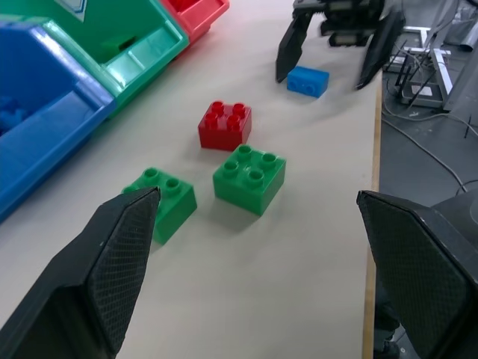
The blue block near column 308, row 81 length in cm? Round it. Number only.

4

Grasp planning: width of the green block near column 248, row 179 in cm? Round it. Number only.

4

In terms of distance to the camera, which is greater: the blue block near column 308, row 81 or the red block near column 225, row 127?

blue block

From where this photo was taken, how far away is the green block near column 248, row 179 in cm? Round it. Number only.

16

